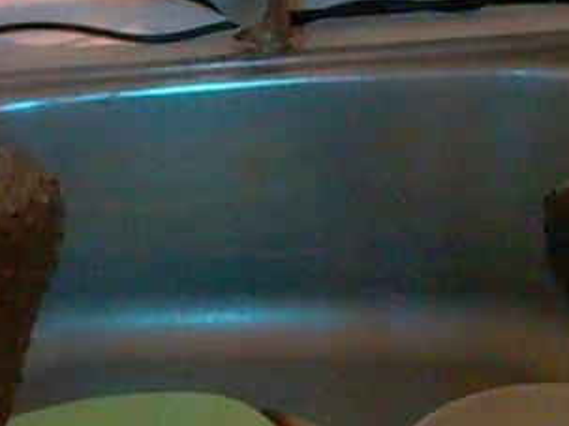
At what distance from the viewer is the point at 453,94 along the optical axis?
1.407 feet

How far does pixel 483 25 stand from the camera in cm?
47.2

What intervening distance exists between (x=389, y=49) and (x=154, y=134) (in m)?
0.150

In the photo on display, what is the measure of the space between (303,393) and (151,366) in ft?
0.314

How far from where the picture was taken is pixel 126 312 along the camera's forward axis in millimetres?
494

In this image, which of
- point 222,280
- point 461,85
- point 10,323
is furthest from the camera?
point 222,280

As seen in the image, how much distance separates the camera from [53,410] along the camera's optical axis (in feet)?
1.460

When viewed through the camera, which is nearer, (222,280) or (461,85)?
(461,85)

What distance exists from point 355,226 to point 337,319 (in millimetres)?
63

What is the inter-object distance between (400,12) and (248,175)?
153mm

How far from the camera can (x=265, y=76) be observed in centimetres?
44.1

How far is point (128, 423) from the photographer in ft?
1.399

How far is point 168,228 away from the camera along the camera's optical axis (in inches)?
18.73

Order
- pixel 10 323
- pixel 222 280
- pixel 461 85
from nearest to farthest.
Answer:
pixel 10 323, pixel 461 85, pixel 222 280

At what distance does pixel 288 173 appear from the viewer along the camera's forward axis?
459mm

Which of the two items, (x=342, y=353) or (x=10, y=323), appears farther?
(x=342, y=353)

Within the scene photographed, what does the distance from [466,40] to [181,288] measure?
23.6cm

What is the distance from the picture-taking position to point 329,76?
1.433 ft

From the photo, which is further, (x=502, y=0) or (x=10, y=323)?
(x=502, y=0)

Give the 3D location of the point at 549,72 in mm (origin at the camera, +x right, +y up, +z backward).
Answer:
(146, 78, -414)

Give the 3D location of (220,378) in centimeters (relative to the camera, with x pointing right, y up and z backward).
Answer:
(-3.9, -10.0, -47.1)

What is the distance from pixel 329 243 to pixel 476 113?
0.120 metres

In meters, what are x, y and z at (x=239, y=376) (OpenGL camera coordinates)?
(-0.028, -0.099, -0.472)
